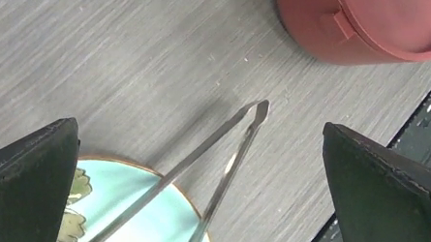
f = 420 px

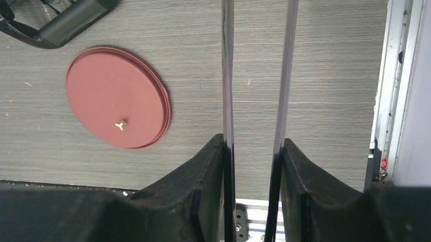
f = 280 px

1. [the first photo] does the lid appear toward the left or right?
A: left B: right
B
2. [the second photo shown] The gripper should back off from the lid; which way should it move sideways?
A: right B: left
A
